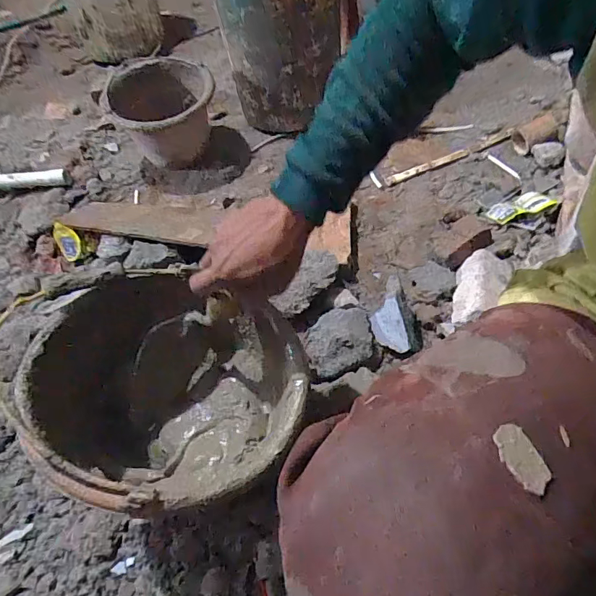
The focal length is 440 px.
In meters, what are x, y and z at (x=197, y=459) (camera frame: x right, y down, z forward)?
(-0.116, 0.186, 0.508)

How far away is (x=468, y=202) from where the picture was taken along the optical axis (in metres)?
0.883

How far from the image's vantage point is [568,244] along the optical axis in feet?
2.274

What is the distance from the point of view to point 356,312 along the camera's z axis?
0.699 metres

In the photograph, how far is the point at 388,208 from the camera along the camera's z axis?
89.9 cm

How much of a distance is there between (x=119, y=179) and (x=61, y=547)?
0.758 meters

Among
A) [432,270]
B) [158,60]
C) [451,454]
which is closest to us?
[451,454]

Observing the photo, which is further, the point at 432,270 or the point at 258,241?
the point at 432,270

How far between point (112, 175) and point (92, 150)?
12.1 cm

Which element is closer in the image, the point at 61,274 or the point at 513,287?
the point at 513,287

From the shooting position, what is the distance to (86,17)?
1.266 metres

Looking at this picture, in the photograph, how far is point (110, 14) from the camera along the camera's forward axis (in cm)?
128.8

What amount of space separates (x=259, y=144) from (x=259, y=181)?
110mm

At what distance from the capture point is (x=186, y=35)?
1.453 metres

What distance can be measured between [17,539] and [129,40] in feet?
4.457

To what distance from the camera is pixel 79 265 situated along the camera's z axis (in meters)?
0.882

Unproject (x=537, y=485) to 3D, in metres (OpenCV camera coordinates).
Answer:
(0.100, 0.079, 0.185)

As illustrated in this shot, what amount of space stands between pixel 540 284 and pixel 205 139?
2.548 feet

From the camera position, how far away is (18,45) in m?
1.601

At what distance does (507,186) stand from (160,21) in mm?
1150

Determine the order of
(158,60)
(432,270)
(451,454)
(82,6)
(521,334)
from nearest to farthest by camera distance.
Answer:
(451,454)
(521,334)
(432,270)
(158,60)
(82,6)

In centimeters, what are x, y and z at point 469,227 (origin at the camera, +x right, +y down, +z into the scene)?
(32.3, -13.3, 82.9)

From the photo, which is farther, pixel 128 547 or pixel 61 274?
pixel 61 274
